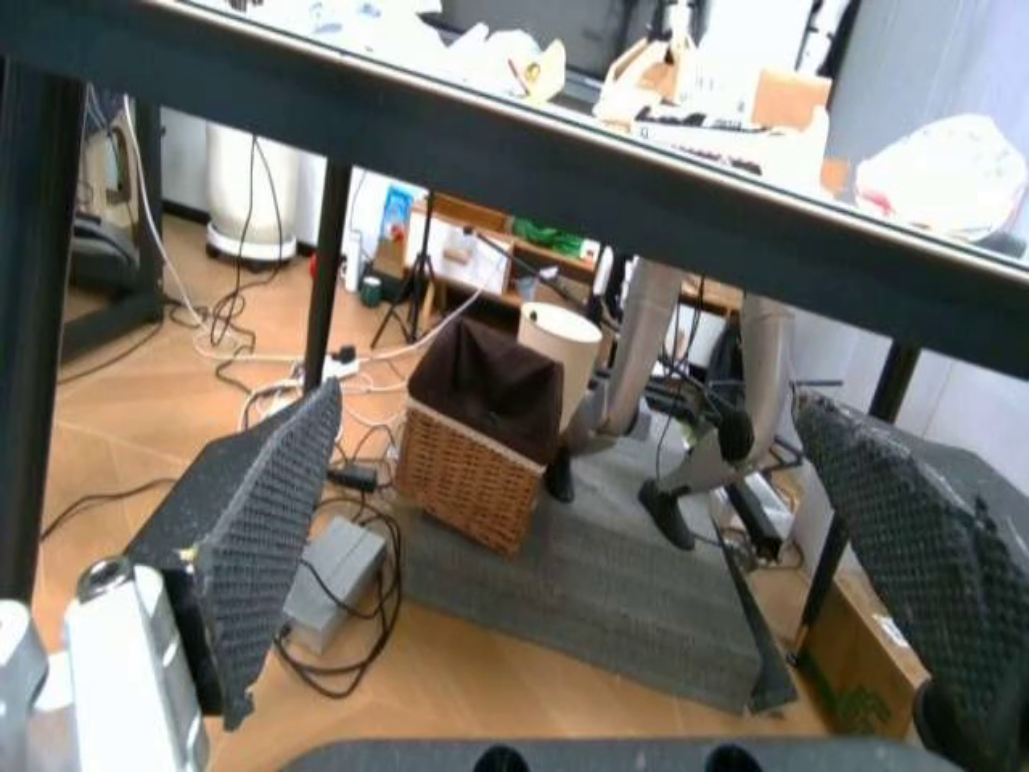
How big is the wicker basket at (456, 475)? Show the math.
Actual span: about 28.9 cm
Edge pixels: (402, 448), (529, 513)
Apparent span = sqrt((529 - 402)^2 + (513 - 448)^2) = 143 px
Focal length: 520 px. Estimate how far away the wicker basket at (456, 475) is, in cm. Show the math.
Distance from the camera = focal length * actual span / apparent span = 520 * 28.9 / 143 = 105.1 cm
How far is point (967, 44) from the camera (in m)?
1.434
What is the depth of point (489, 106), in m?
0.281
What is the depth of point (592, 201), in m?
0.293
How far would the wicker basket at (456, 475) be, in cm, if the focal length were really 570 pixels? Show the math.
Distance from the camera = focal length * actual span / apparent span = 570 * 28.9 / 143 = 115.2 cm
